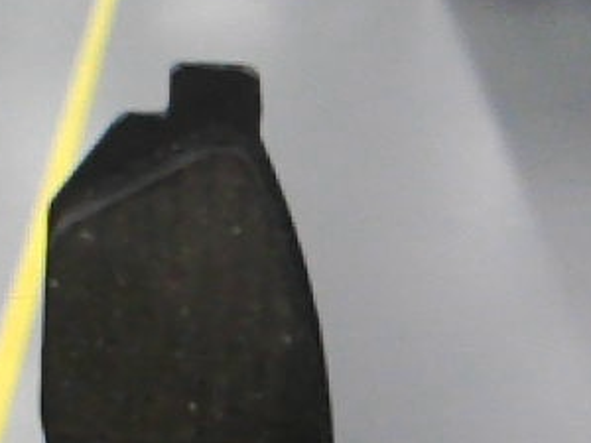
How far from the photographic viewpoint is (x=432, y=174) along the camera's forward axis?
7.111 ft

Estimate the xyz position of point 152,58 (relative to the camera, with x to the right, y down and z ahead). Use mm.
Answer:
(-391, -447, 2680)

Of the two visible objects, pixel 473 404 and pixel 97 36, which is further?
pixel 97 36

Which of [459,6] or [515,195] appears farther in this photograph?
[459,6]

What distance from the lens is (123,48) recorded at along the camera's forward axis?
273.6cm

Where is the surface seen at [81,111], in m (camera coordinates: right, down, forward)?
(-0.534, -0.277, 2.424)

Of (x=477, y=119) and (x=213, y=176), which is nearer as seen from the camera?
(x=213, y=176)

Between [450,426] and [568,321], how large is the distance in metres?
0.346

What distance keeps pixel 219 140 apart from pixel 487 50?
2.644m

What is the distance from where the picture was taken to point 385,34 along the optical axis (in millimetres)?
2779

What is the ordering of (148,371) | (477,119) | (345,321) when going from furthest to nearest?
1. (477,119)
2. (345,321)
3. (148,371)

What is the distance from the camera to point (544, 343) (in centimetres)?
170.2

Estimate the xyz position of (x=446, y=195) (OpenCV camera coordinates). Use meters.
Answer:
(0.311, -0.051, 2.093)

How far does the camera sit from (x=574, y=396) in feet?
5.229

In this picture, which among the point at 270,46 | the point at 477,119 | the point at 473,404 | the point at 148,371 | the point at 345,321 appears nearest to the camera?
the point at 148,371

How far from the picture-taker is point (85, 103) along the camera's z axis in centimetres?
246.6

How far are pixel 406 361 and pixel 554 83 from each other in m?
1.116

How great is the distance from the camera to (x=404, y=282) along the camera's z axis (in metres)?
1.842

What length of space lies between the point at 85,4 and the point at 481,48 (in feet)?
3.932

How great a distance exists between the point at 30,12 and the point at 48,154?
90.2 centimetres

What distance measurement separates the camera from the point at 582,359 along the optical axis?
1.670 metres

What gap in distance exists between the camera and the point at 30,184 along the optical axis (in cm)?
213.3

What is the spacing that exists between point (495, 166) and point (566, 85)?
439 millimetres
